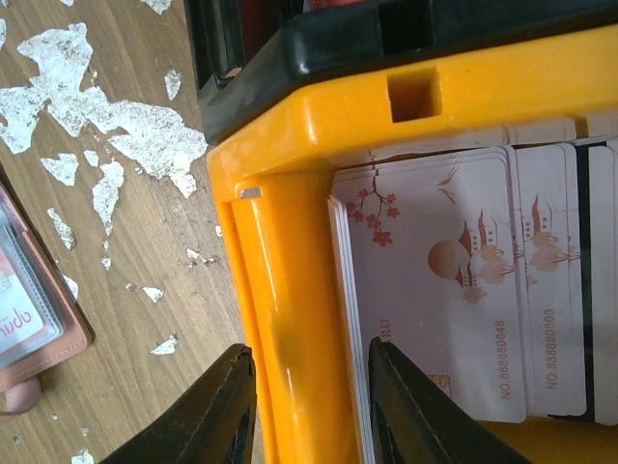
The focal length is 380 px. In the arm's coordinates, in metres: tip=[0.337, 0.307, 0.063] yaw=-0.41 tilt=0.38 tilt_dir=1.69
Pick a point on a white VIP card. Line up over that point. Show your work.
White VIP card: pixel (432, 241)
Spot straight below the gripper: (317, 352)
Error right in the image ≈ 0.032 m
Error up in the image ≈ 0.027 m
Image right, in the arm's axes = (cos(yaw), sin(yaw)) = (cos(-0.41), sin(-0.41)) = (0.917, -0.399)
Image up, in the arm's axes = (-sin(yaw), cos(yaw)) = (0.399, 0.917)
Move = error right × image right + error up × image up = 0.032 × (0.917, -0.399) + 0.027 × (0.399, 0.917) = (0.040, 0.012) m
Goal = tip + move = (0.337, 0.307) + (0.040, 0.012) = (0.377, 0.319) m
Length of the move = √(0.040² + 0.012²) = 0.042 m
Lined up to begin with (within 0.02 m)? 0.042 ≥ 0.02, so no
